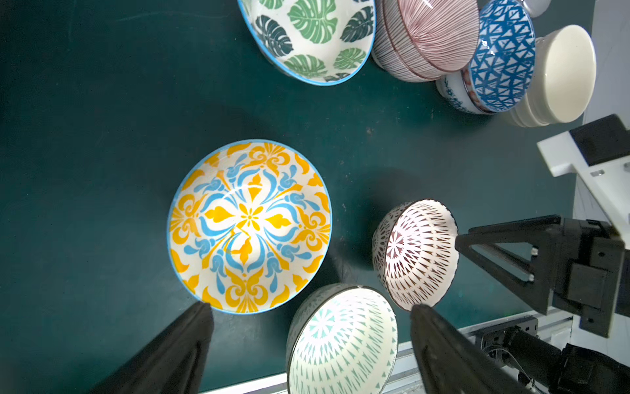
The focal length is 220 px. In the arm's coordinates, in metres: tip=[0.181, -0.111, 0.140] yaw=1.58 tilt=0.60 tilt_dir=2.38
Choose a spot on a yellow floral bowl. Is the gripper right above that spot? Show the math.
Yellow floral bowl: at (250, 226)
Going straight down, the gripper lands at: (256, 243)
Offset right in the picture ≈ -0.005 m
Offset up in the picture ≈ 0.016 m
Picture right, in the arm's axes = (cos(yaw), sin(yaw)) = (cos(1.58), sin(1.58)) = (-0.009, 1.000)
Picture up, in the arm's axes = (-sin(yaw), cos(yaw)) = (-1.000, -0.009)
Move = offset right * picture right + offset up * picture up = -0.005 * (-0.009, 1.000) + 0.016 * (-1.000, -0.009) = (-0.016, -0.005) m
New position = tip + move = (0.181, -0.111) + (-0.016, -0.005) = (0.165, -0.116) m
Distance to move = sqrt((-0.016)^2 + (-0.005)^2) = 0.017 m
Lined up (within 0.02 m)? 0.017 < 0.02, so yes
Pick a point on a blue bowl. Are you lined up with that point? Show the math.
Blue bowl: at (502, 63)
Going straight down, the gripper lands at: (256, 243)
Offset right in the picture ≈ 0.319 m
Offset up in the picture ≈ 0.197 m
Picture right, in the arm's axes = (cos(yaw), sin(yaw)) = (cos(1.58), sin(1.58)) = (-0.009, 1.000)
Picture up, in the arm's axes = (-sin(yaw), cos(yaw)) = (-1.000, -0.009)
Move = offset right * picture right + offset up * picture up = 0.319 * (-0.009, 1.000) + 0.197 * (-1.000, -0.009) = (-0.200, 0.317) m
New position = tip + move = (0.181, -0.111) + (-0.200, 0.317) = (-0.019, 0.206) m
Distance to move = sqrt((-0.200)^2 + 0.317^2) = 0.375 m
Lined up (within 0.02 m)? 0.375 >= 0.02, so no
